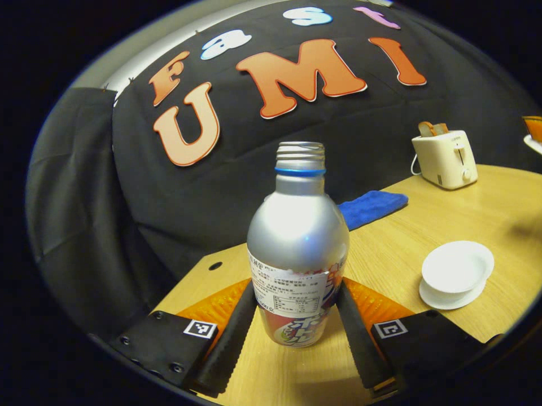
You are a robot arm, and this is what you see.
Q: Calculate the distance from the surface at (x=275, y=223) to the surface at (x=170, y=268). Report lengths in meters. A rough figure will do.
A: 0.79 meters
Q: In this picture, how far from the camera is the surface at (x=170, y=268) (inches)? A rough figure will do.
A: 26 inches
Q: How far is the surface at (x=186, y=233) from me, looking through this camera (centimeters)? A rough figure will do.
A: 63 centimeters
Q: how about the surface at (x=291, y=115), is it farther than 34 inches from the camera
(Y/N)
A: N
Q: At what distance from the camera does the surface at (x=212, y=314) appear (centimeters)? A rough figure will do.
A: 8 centimeters
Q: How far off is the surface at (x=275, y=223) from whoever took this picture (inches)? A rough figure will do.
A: 3 inches
